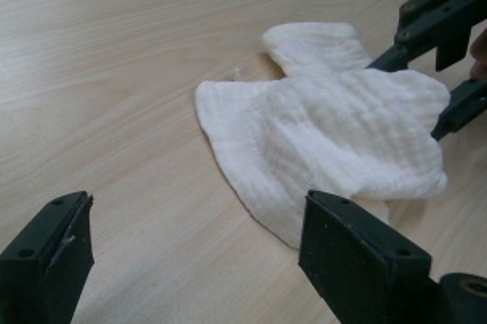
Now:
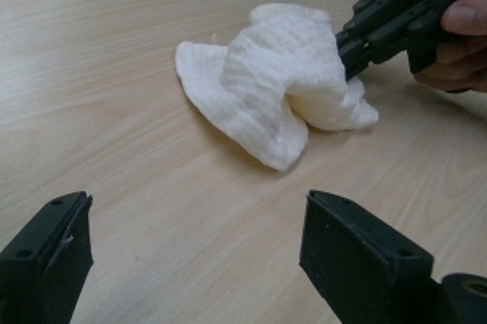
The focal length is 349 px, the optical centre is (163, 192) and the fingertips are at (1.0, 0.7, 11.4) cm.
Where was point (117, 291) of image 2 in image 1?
[122, 264]
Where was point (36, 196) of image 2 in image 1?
[40, 172]
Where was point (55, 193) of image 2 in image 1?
[58, 169]
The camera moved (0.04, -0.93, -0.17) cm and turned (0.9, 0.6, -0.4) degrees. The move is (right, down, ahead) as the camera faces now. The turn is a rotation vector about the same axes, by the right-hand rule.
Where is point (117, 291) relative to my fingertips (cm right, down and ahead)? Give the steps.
Same point in image 1: (122, 264)
Lens distortion: small
Corrected for the turn = (122, 264) rotated by (-0.9, -0.6, 0.4) degrees = (118, 270)
Disparity in y = 270 - 291 = -21 px
Pixels from centre = 270 - 192 = 78 px
Depth = (focal length · move down - pixels from centre · move ahead) / disparity = (349 · (-0.93) - 78 · (-0.17)) / (-21) = (-324.57 - (-13.26)) / (-21) = -311.31 / (-21) = 14.8 cm
Right of the camera = (x - centre x) · depth / focal length = (117 - 163) · 14.8 / 349 = -2.0 cm
Down from the camera = (y - centre y) · depth / focal length = (291 - 192) · 14.8 / 349 = 4.2 cm
Offset = (right, down, depth) - fingertips = (-2.0, 4.2, 14.8) - (1.0, 0.7, 11.4) = (-3.0, 3.5, 3.4) cm
Between the fingers? no
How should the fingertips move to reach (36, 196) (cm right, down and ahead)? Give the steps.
Same point in image 1: (40, 172)
Lens distortion: small
Corrected for the turn = (40, 172) rotated by (-0.9, -0.6, 0.4) degrees = (36, 177)
Disparity in y = 177 - 196 = -19 px
Pixels from centre = 177 - 192 = -15 px
Depth = (focal length · move down - pixels from centre · move ahead) / disparity = (349 · (-0.93) - (-15) · (-0.17)) / (-19) = (-324.57 - 2.55) / (-19) = -327.12 / (-19) = 17.2 cm
Right of the camera = (x - centre x) · depth / focal length = (36 - 163) · 17.2 / 349 = -6.3 cm
Down from the camera = (y - centre y) · depth / focal length = (196 - 192) · 17.2 / 349 = 0.2 cm
Offset = (right, down, depth) - fingertips = (-6.3, 0.2, 17.2) - (1.0, 0.7, 11.4) = (-7.3, -0.5, 5.8) cm
Between the fingers? no
